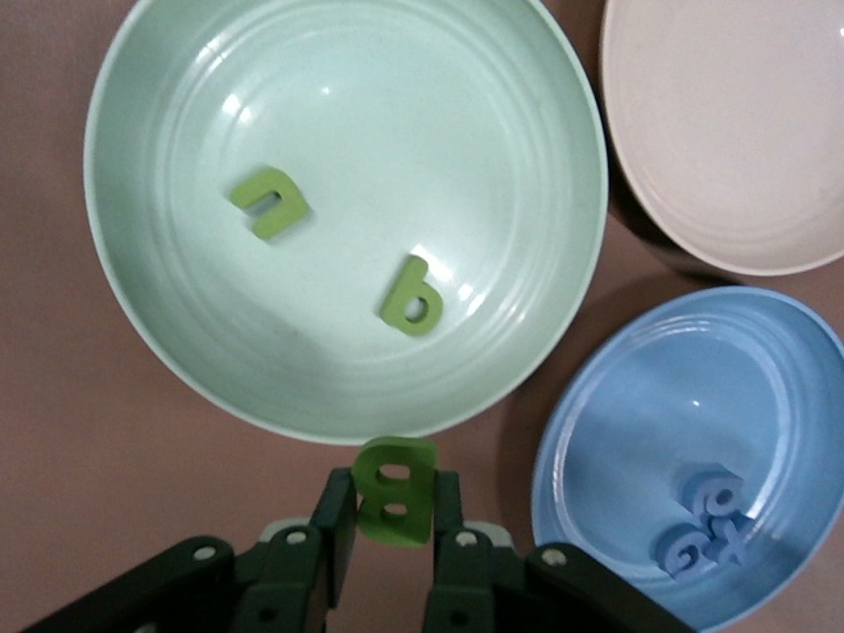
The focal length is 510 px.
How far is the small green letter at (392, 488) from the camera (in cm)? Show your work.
Physical size ≈ 3.2 cm
Edge pixels: (389, 544), (395, 437)
Size in pixels = √((395 - 389)² + (544 - 437)²) = 107 px
Distance = focal length × physical size / size in pixels = 510 × 3.2 / 107 = 15.3 cm
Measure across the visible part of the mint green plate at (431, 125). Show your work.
Physical size ≈ 19.6 cm
Edge pixels: (90, 222), (604, 222)
Size in pixels = 604 - 90 = 514 px
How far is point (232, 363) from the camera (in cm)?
20.6
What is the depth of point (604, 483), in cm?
27.5
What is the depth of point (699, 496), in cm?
28.0
